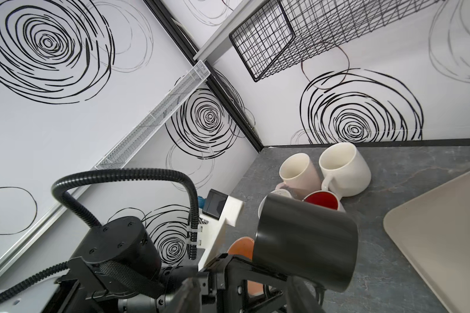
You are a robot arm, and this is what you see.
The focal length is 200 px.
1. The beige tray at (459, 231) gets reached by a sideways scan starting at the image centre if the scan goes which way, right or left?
right
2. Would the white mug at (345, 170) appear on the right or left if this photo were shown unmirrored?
right
